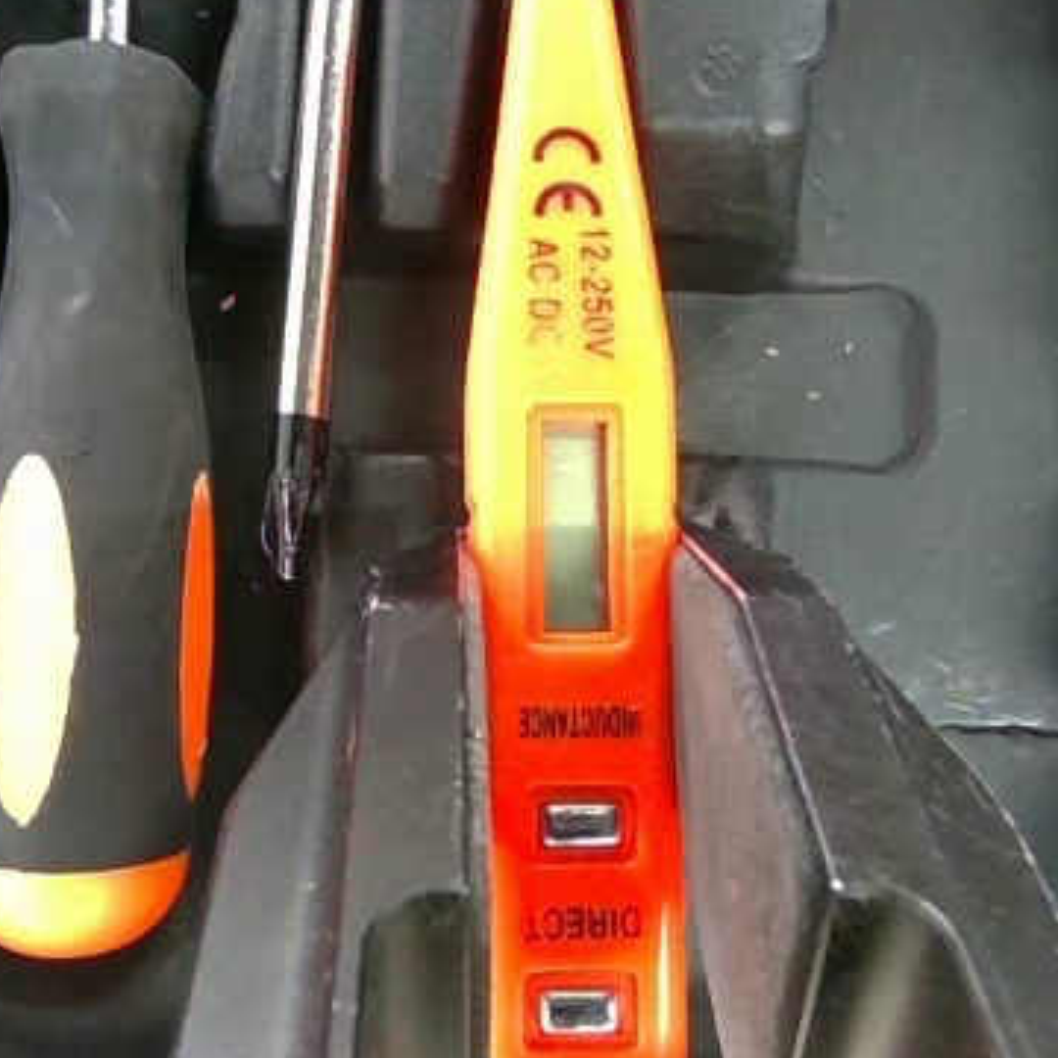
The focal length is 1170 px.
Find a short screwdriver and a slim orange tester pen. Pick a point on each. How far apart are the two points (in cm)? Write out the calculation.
Short screwdriver: pixel (74, 650), depth ≈ 10.2 cm
Slim orange tester pen: pixel (559, 360), depth ≈ 9.5 cm
Offset across the image ≈ 4.8 cm
Depth offset = 10.2 − 9.5 = 0.7 cm
Distance = √(offset across the image² + depth offset²) = √(4.8² + 0.7²) = 4.9 cm
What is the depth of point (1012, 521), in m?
0.12
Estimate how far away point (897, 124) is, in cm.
12.4
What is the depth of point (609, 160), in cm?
9.9
